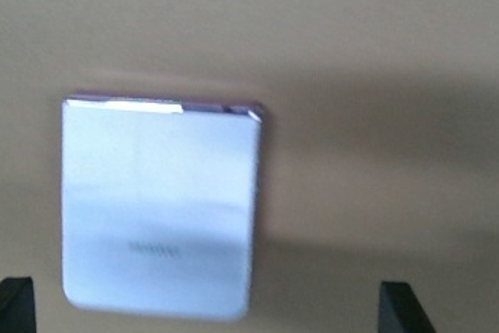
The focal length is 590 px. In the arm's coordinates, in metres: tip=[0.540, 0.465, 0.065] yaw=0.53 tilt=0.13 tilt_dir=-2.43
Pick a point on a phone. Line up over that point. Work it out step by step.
Phone: pixel (159, 186)
Where the gripper would land: (239, 222)
Offset right in the picture ≈ -0.030 m
Offset up in the picture ≈ 0.013 m
Picture right, in the arm's axes = (cos(yaw), sin(yaw)) = (cos(0.53), sin(0.53)) = (0.863, 0.506)
Picture up, in the arm's axes = (-sin(yaw), cos(yaw)) = (-0.506, 0.863)
Move = offset right × picture right + offset up × picture up = -0.030 × (0.863, 0.506) + 0.013 × (-0.506, 0.863) = (-0.032, -0.004) m
Goal = tip + move = (0.540, 0.465) + (-0.032, -0.004) = (0.508, 0.461) m
Length of the move = √((-0.032)² + (-0.004)²) = 0.032 m
Already lined up (within 0.02 m)? 0.032 ≥ 0.02, so no
